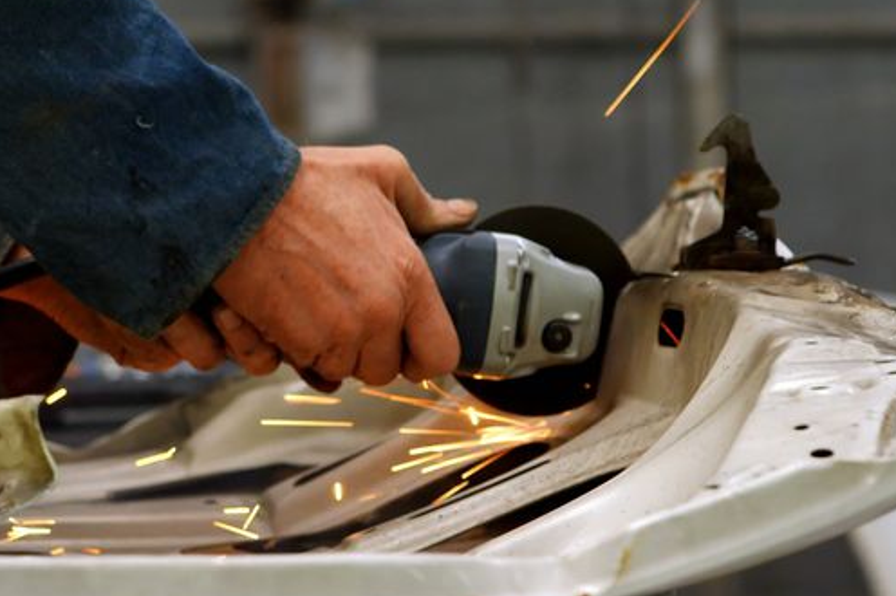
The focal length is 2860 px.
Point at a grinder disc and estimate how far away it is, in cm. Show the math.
Pixel: (577, 253)
Edges: (539, 414), (575, 212)
Apparent size = √((575 − 539)² + (414 − 212)²) = 205 px
Actual size ≈ 12.8 cm
Depth = focal length × actual size / apparent size = 2860 × 12.8 / 205 = 178.6 cm
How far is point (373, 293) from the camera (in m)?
1.581
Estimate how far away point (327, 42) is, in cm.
383.8
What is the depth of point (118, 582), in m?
1.273
